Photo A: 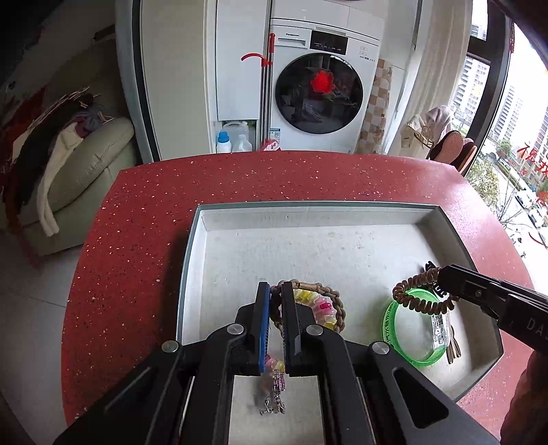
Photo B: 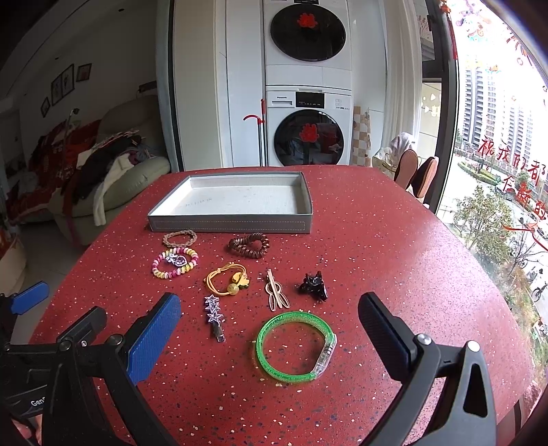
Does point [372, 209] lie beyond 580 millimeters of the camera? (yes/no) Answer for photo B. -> No.
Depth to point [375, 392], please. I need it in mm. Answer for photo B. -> From the lens, point [375, 392] is about 131 millimeters away.
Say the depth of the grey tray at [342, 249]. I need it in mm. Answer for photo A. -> The scene depth at the grey tray at [342, 249] is 204 millimeters.
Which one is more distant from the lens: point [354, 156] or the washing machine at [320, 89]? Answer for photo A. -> Between point [354, 156] and the washing machine at [320, 89], the greater distance from the camera belongs to the washing machine at [320, 89].
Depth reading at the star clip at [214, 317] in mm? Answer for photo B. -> The star clip at [214, 317] sits 202 millimeters from the camera.
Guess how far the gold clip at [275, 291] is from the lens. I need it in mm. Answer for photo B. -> The gold clip at [275, 291] is at a depth of 239 millimeters.
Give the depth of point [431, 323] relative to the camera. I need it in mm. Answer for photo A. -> The distance between the lens and point [431, 323] is 150 millimeters.
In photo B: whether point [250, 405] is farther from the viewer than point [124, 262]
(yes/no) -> No.
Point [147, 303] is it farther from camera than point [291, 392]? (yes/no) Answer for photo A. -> Yes.
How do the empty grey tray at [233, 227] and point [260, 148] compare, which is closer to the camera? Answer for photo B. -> Looking at the empty grey tray at [233, 227] and point [260, 148], what sits nearer the lens is the empty grey tray at [233, 227].
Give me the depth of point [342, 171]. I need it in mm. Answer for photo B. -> Seen from the camera, point [342, 171] lies at a depth of 614 millimeters.
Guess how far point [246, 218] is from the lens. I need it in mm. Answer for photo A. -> The depth of point [246, 218] is 202 millimeters.
